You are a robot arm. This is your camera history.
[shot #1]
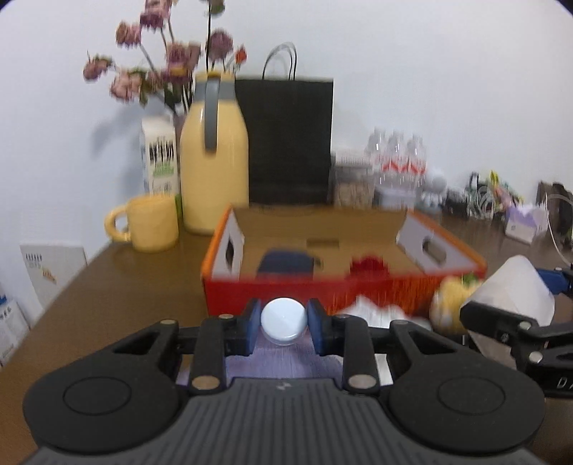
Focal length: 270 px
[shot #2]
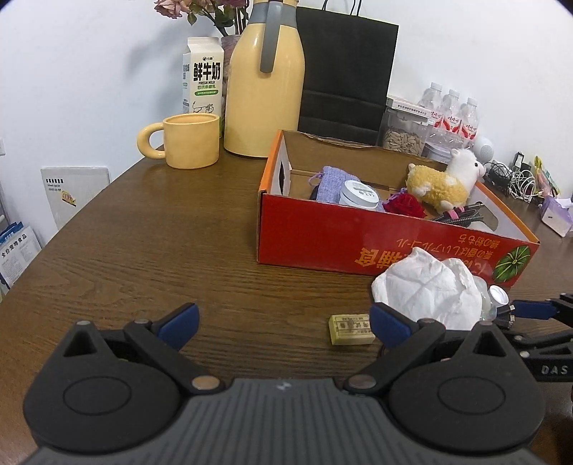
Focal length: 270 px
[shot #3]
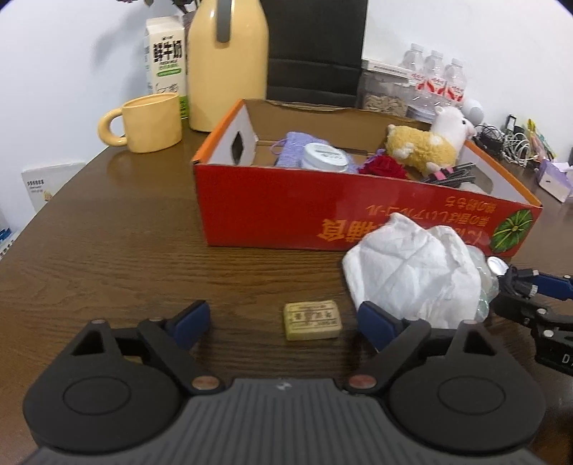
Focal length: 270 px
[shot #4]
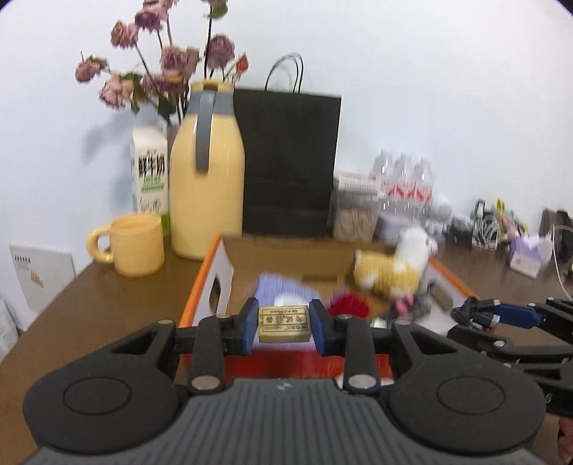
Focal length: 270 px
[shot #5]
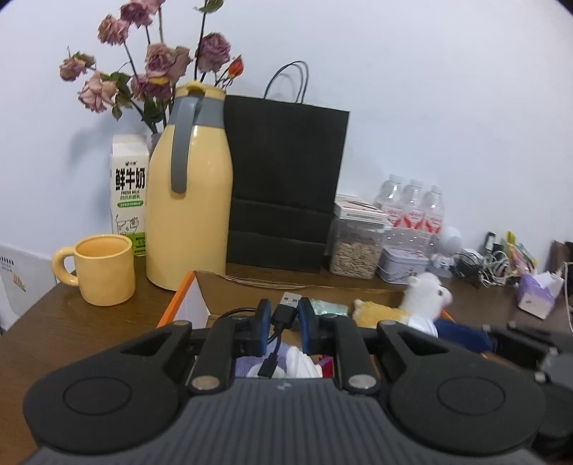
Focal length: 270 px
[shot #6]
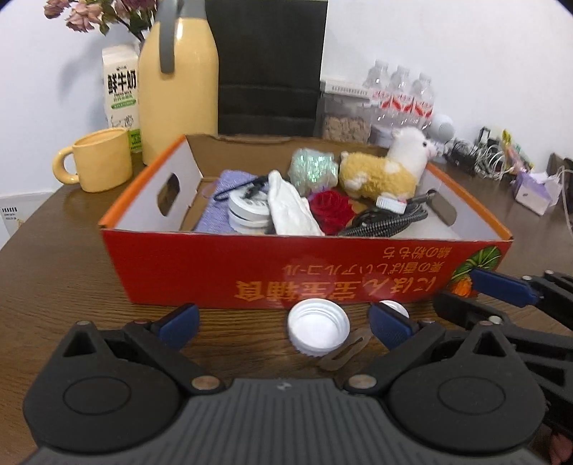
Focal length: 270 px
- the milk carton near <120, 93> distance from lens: 0.382 meters.
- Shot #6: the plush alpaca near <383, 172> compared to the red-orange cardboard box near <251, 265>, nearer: The red-orange cardboard box.
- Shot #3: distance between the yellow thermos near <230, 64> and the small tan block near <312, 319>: 0.384 meters.
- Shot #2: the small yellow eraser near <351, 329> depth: 0.179 meters.
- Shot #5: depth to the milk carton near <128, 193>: 0.424 meters.
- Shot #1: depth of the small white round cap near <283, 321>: 0.131 meters.
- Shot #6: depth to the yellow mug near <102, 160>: 0.306 meters.
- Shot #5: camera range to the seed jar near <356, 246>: 0.523 meters.
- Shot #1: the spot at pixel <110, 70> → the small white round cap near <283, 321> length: 0.877 meters.
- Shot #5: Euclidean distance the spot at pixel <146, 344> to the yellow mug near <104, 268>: 0.291 meters.
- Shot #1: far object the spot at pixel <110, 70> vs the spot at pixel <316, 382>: The spot at pixel <110, 70>.
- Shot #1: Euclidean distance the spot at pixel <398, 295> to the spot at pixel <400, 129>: 0.630 meters.
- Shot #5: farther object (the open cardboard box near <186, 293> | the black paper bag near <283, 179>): The black paper bag.
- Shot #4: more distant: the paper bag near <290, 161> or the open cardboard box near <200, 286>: The paper bag.
